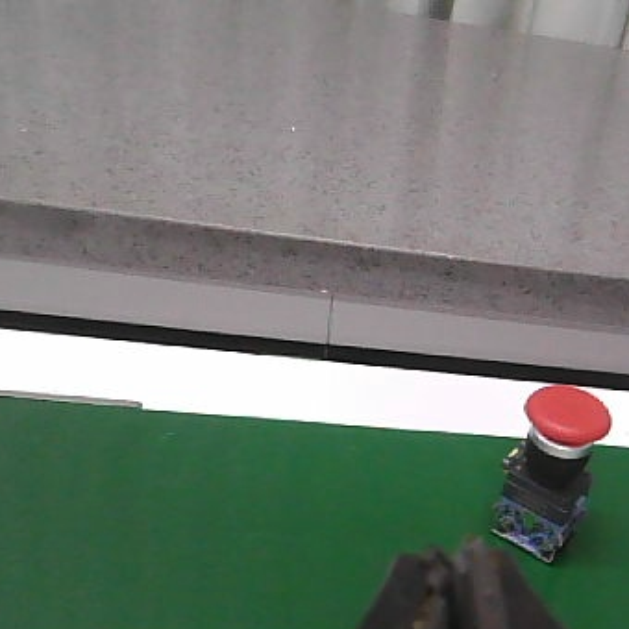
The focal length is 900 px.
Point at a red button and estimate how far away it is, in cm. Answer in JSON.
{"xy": [568, 415], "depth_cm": 38.6}
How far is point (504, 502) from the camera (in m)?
0.417
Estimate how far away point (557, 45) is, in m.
1.103
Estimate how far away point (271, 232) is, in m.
0.581
